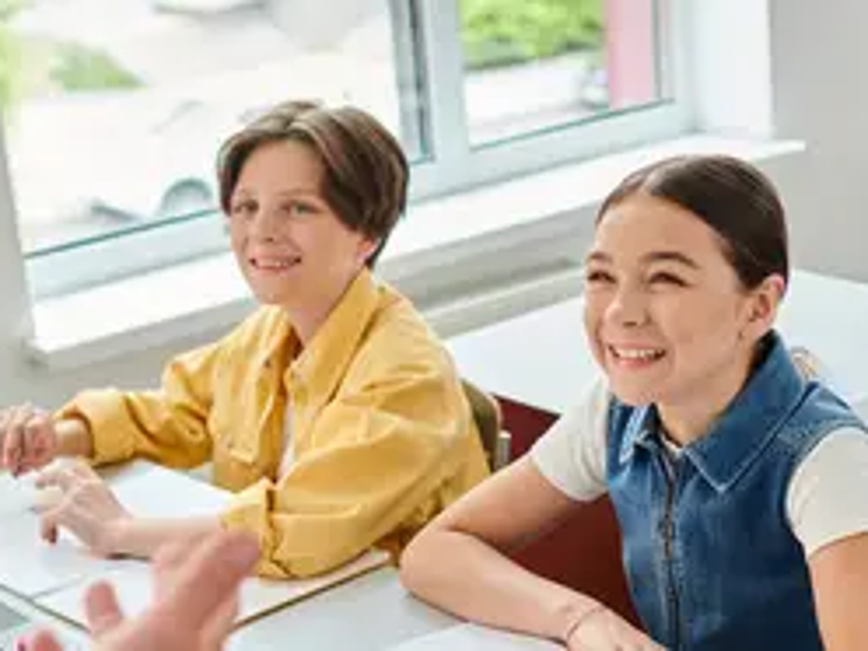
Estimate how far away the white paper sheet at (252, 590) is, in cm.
206.2
